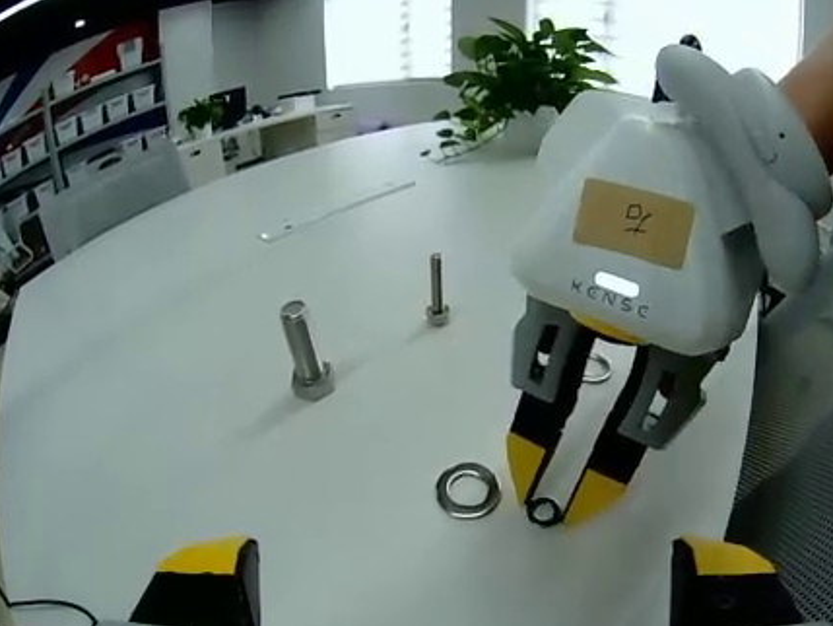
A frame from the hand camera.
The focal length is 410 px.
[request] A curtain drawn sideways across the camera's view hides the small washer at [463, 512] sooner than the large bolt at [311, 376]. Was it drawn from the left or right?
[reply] right
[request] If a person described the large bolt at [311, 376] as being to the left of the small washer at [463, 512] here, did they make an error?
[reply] no
